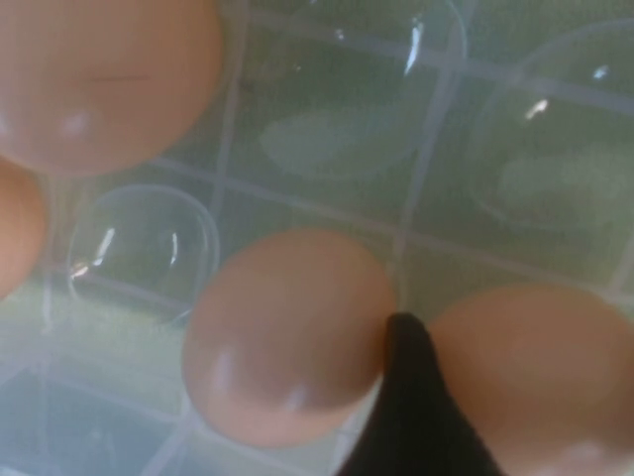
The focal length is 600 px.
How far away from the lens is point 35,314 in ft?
0.612

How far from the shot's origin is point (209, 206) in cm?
15.5

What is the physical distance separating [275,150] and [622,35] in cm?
7.6

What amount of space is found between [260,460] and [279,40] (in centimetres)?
11.9

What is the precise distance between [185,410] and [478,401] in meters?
0.101

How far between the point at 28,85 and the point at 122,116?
0.017 metres

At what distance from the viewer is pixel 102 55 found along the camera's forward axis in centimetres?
11.1

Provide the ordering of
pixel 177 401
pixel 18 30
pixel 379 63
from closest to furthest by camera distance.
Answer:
pixel 18 30 < pixel 379 63 < pixel 177 401

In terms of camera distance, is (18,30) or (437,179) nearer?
(18,30)

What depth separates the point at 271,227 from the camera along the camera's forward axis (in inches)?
5.98

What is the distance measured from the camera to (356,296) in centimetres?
12.3

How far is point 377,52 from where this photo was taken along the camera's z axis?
130 millimetres

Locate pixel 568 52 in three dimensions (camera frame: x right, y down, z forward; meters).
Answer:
(0.051, -0.038, 0.120)

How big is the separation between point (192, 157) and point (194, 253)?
1.04 inches

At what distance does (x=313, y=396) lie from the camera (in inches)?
4.69

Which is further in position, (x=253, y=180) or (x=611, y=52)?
(x=253, y=180)

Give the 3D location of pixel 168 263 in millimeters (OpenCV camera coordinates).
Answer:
(-39, 5, 165)

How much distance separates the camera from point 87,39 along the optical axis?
11.0 centimetres

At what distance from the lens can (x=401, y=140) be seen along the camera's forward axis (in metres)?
0.135

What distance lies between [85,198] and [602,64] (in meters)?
0.130

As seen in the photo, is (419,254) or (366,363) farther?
(419,254)

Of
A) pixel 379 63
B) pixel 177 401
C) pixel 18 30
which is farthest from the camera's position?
pixel 177 401

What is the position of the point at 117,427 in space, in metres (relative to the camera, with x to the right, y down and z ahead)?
(-0.061, 0.058, 0.192)
